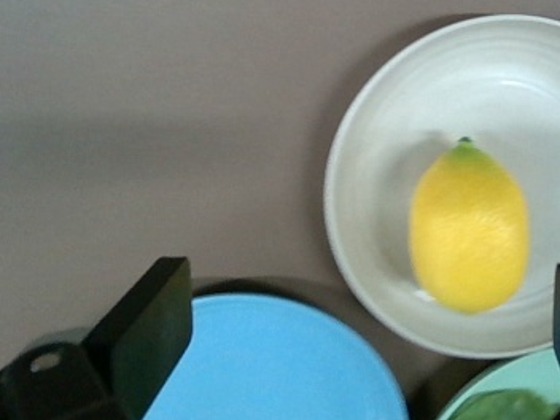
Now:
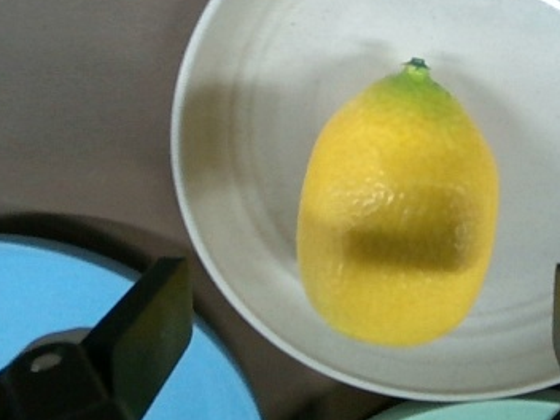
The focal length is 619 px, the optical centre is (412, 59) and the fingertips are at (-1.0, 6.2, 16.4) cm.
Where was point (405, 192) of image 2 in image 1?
[478, 213]
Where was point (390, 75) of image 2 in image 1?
[451, 149]
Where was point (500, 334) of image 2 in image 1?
[538, 309]
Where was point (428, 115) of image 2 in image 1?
[480, 167]
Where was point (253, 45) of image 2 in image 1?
[361, 145]
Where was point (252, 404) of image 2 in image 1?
[393, 384]
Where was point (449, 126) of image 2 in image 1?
[493, 171]
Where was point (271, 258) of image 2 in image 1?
[388, 281]
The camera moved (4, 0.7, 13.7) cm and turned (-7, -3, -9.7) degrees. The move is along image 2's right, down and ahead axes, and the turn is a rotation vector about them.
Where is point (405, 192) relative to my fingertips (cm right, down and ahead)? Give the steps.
Match in image 1: (478, 213)
Lens distortion: small
With the camera's turn undone = (478, 213) rotated by (7, 3, 9.7) degrees = (489, 147)
Disparity in x = 489 − 405 = 84 px
Pixels from centre = 489 − 412 = 77 px
Depth = (focal length × move right − pixels from centre × move ahead) / disparity = (619 × 4 − 77 × 13.7) / 84 = (2476 − 1054.9) / 84 = 1421.1 / 84 = 16.9 cm
Right of the camera = (x − centre x) × depth / focal length = (405 − 412) × 16.9 / 619 = -0.2 cm
Down from the camera = (y − centre y) × depth / focal length = (192 − 59) × 16.9 / 619 = 3.6 cm
From the fingertips = (right, down, depth) − fingertips = (-0.2, 3.6, 16.9) − (-1.0, 6.2, 16.4) = (0.8, -2.6, 0.5) cm
Between the fingers? no
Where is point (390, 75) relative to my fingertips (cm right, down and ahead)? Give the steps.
Match in image 1: (451, 149)
Lens distortion: small
With the camera's turn undone = (451, 149) rotated by (7, 3, 9.7) degrees = (474, 81)
Disparity in x = 474 − 390 = 84 px
Pixels from centre = 474 − 412 = 62 px
Depth = (focal length × move right − pixels from centre × move ahead) / disparity = (619 × 4 − 62 × 13.7) / 84 = (2476 − 849.4) / 84 = 1626.6 / 84 = 19.4 cm
Right of the camera = (x − centre x) × depth / focal length = (390 − 412) × 19.4 / 619 = -0.7 cm
Down from the camera = (y − centre y) × depth / focal length = (75 − 59) × 19.4 / 619 = 0.5 cm
From the fingertips = (right, down, depth) − fingertips = (-0.7, 0.5, 19.4) − (-1.0, 6.2, 16.4) = (0.3, -5.7, 3.0) cm
Between the fingers? no
